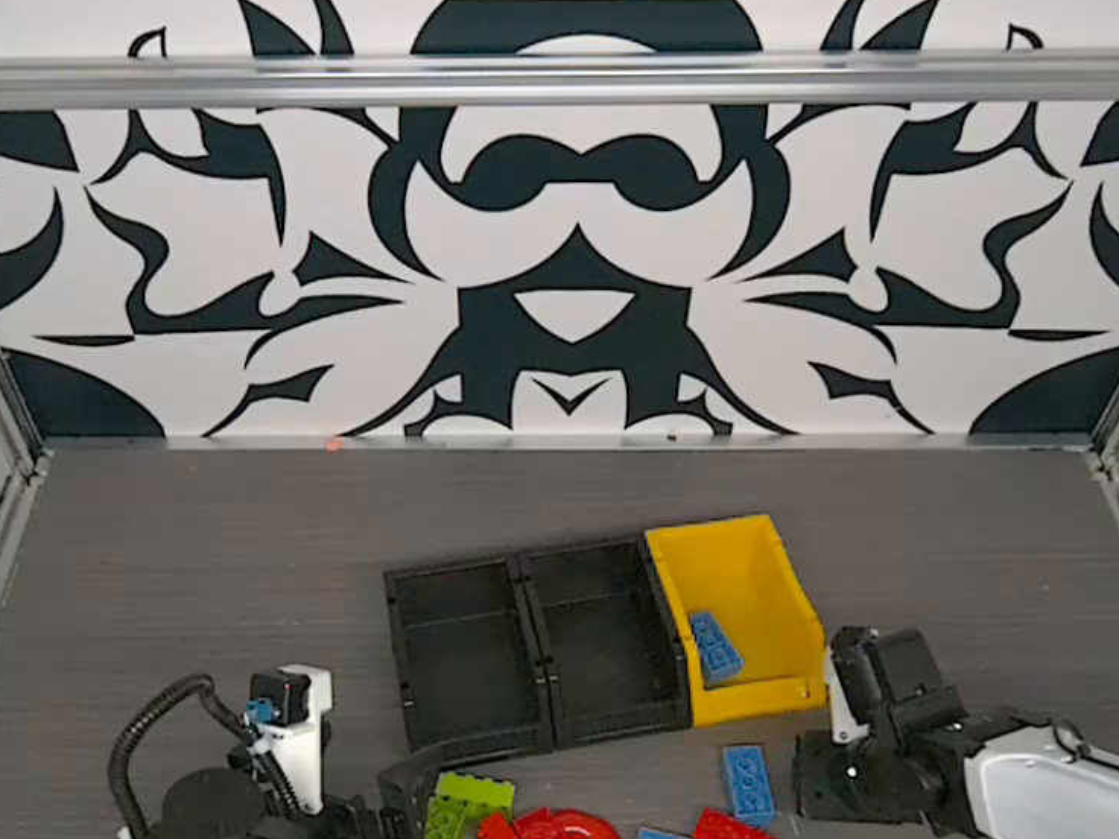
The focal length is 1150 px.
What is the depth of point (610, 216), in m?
1.076
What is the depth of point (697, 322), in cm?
118.2
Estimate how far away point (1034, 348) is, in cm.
120.0
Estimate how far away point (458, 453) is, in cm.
124.8
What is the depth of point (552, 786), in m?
0.984
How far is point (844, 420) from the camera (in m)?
1.281
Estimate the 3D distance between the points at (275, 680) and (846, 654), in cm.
38.3
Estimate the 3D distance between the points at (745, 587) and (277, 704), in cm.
54.4
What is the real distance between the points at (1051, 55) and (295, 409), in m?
0.787
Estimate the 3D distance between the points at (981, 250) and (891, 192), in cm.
12.4
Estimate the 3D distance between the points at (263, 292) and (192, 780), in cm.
62.1
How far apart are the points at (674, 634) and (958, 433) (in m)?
0.517
